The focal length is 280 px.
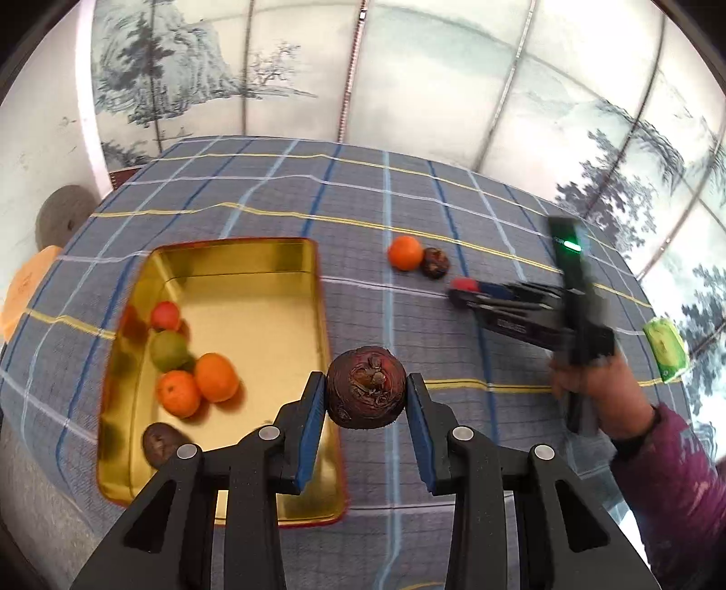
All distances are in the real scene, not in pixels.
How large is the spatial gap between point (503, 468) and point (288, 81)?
1106 millimetres

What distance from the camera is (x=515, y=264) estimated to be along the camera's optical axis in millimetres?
375

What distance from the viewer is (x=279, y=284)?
27.3 centimetres

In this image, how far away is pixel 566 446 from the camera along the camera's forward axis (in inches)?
8.20

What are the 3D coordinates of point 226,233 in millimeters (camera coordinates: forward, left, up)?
(310, 173, 93)

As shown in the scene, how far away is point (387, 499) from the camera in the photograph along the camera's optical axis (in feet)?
0.546

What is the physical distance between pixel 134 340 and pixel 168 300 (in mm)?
65

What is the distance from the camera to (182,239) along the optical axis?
0.288 meters

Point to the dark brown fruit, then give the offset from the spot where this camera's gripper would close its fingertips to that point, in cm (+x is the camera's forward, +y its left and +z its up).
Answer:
(366, 393), offset (-3.1, -0.1, 0.3)

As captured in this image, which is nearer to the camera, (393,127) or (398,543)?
(398,543)

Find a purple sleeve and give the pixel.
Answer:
(672, 481)

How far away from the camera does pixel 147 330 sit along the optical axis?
207mm

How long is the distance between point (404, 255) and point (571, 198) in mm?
946

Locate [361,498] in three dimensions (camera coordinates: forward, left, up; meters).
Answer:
(0.167, 0.002, -0.137)

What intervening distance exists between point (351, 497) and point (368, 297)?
0.619ft

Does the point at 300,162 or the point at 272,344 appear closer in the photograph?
the point at 272,344

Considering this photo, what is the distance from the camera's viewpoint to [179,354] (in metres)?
0.185

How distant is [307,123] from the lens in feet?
2.696

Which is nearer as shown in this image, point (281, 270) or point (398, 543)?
point (398, 543)
